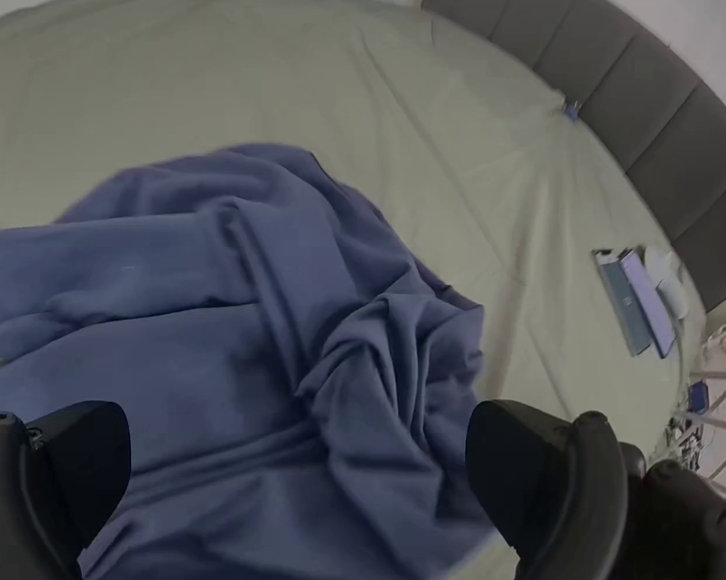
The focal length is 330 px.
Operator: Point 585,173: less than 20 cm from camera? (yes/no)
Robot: no
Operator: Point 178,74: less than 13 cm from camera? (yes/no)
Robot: no
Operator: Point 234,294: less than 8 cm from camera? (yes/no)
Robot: no
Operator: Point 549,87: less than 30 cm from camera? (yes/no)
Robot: no
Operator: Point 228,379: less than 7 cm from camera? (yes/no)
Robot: no
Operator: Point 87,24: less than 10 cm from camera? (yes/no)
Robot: no
